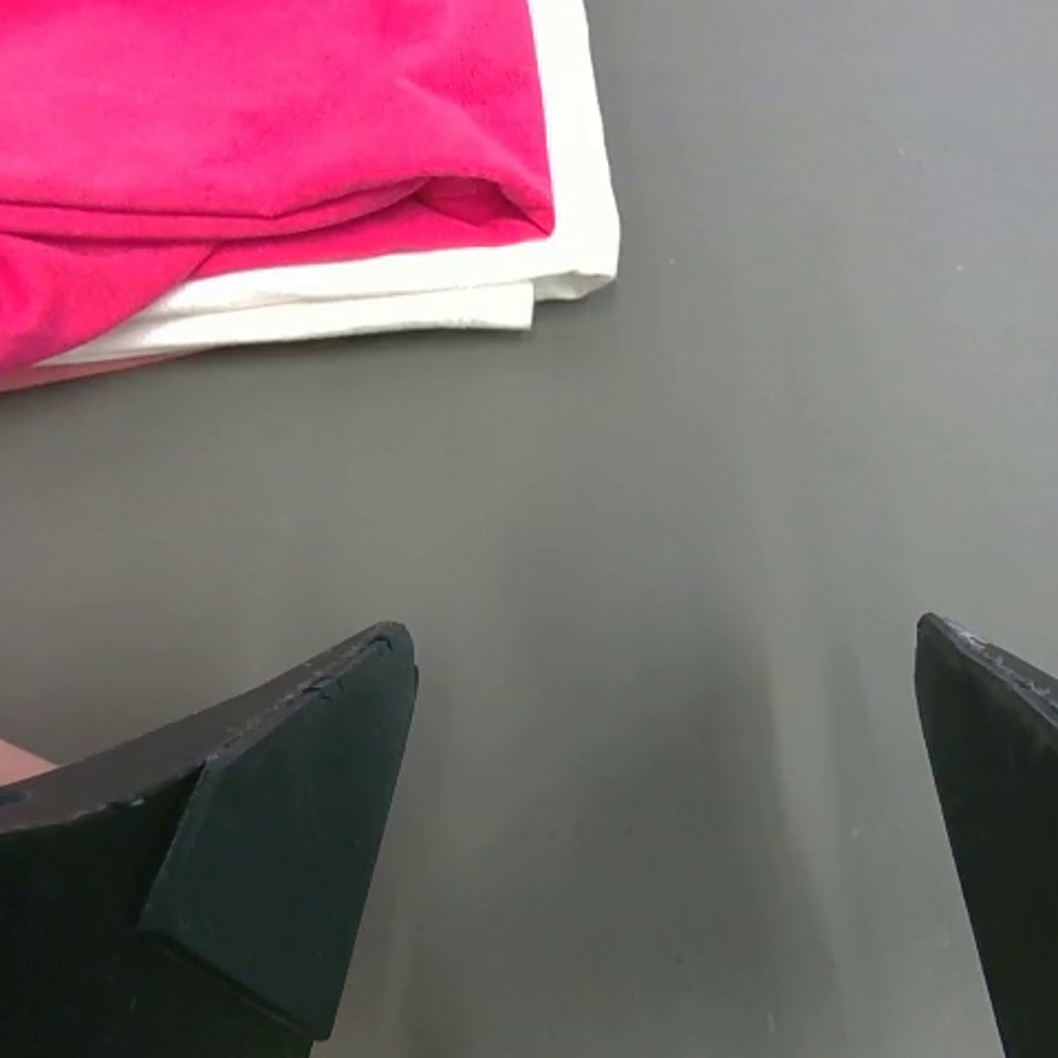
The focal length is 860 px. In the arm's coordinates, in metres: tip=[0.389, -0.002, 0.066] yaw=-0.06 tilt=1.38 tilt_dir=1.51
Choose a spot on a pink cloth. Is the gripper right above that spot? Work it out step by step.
Pink cloth: pixel (137, 148)
Going straight down, the gripper lands at: (658, 721)
Gap right in the image: about -0.119 m
Gap up in the image: about 0.112 m
Image right, in the arm's axes = (cos(yaw), sin(yaw)) = (cos(-0.06), sin(-0.06)) = (0.998, -0.060)
Image up, in the arm's axes = (-sin(yaw), cos(yaw)) = (0.060, 0.998)
Move = gap right * image right + gap up * image up = -0.119 * (0.998, -0.060) + 0.112 * (0.060, 0.998) = (-0.112, 0.119) m
Target = tip + move = (0.389, -0.002) + (-0.112, 0.119) = (0.277, 0.117) m
Distance to move = sqrt((-0.112)^2 + 0.119^2) = 0.163 m
Lined up (within 0.02 m)? 0.163 >= 0.02, so no
